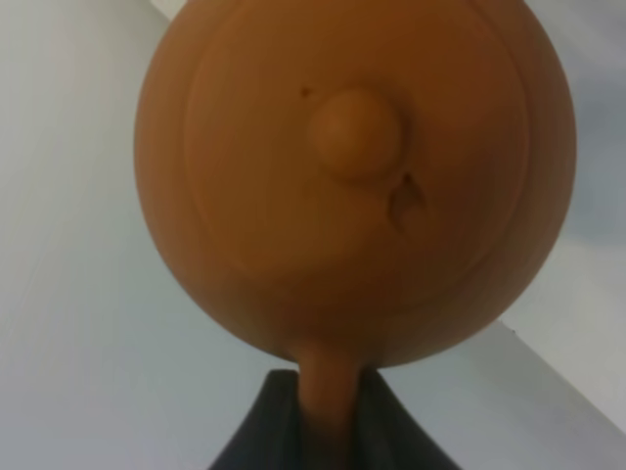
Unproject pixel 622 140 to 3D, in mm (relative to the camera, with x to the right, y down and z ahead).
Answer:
(99, -29, 192)

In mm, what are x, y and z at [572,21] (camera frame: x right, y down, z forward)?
(78, -63, 179)

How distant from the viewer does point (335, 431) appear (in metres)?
0.09

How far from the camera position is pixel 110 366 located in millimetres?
303

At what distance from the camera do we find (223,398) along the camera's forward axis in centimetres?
29.8

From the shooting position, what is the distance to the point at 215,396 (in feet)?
0.98

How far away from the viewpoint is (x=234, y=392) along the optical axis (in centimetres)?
29.8

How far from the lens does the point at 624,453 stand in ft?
0.93

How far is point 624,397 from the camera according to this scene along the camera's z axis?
9.76 inches

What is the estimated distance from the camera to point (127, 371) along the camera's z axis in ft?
0.99

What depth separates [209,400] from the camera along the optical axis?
0.978 feet
